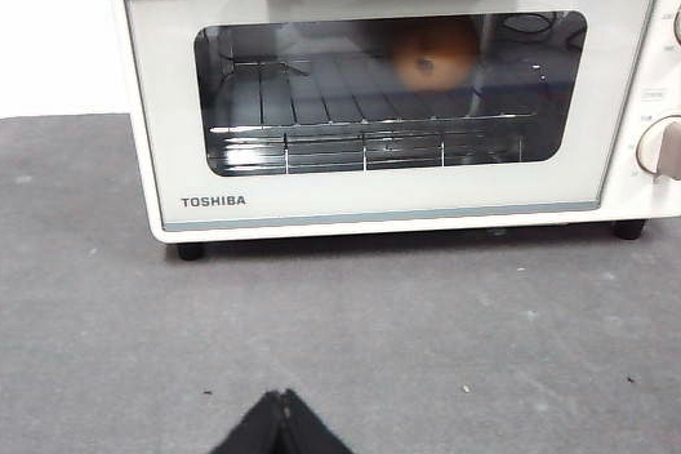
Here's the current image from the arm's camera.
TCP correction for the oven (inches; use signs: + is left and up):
-6, +2
